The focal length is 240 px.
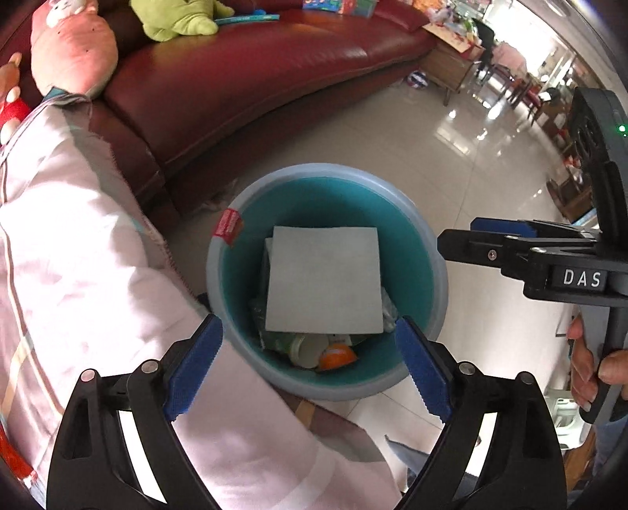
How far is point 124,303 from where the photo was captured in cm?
10.5

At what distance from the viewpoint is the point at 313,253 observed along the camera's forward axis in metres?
0.289

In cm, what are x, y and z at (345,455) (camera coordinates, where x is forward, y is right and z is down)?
(13.8, 3.0, 15.5)

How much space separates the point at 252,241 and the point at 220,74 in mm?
364

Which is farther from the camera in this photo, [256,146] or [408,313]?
[256,146]

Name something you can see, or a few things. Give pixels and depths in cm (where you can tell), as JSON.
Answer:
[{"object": "red label", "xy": [227, 225], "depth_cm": 20.8}, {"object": "square white sheet", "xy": [325, 278], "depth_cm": 27.8}, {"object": "pale patterned pillow", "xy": [79, 274]}, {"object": "wooden side table", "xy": [451, 66]}, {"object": "dark red leather sofa", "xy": [251, 79], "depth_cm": 38.3}]

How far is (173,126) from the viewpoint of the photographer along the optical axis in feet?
1.033

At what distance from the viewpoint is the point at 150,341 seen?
10.2 centimetres

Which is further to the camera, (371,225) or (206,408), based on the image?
(371,225)

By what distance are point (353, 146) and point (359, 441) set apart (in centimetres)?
95.2

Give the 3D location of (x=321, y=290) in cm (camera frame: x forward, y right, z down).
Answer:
(27.2, 1.7, 4.0)

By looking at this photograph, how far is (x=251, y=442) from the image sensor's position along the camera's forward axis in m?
0.096

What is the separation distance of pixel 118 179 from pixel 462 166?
1.352 m

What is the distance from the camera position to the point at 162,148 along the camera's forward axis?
12.34 inches

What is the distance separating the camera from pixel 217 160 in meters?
0.479

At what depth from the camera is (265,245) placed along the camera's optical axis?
0.304 meters

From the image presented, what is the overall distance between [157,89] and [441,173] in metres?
1.095

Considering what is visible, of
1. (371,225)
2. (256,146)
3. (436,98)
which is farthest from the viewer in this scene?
(436,98)
